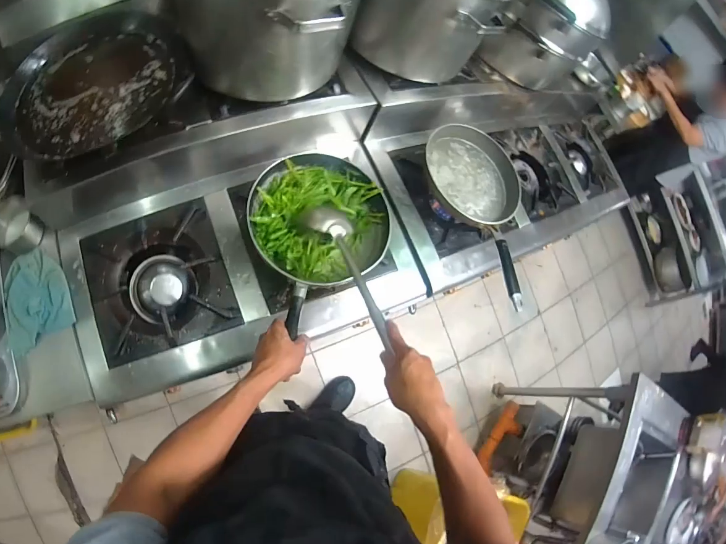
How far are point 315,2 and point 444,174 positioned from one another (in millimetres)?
536

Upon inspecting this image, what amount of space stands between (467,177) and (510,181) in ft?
0.545

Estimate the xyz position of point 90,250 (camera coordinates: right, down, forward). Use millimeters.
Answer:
(-567, -54, 653)

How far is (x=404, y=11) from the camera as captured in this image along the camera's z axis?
0.684 meters

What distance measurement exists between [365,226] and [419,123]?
0.398 m

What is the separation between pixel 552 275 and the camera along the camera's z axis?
1945mm

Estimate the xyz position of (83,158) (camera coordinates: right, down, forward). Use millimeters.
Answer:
(-520, -232, 560)

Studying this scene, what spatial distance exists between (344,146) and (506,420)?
1.258 meters

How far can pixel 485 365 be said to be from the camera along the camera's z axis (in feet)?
5.514

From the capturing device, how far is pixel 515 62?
3.011 ft

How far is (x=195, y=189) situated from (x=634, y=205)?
2.632 meters

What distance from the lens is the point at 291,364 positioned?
22.25 inches

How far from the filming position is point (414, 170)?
0.929 meters

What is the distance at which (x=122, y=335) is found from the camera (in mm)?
639

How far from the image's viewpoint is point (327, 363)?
148.8 centimetres

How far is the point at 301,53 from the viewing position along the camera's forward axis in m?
0.645

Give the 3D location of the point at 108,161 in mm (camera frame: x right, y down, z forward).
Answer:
(-479, -226, 596)

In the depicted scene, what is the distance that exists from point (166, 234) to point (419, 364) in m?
0.586
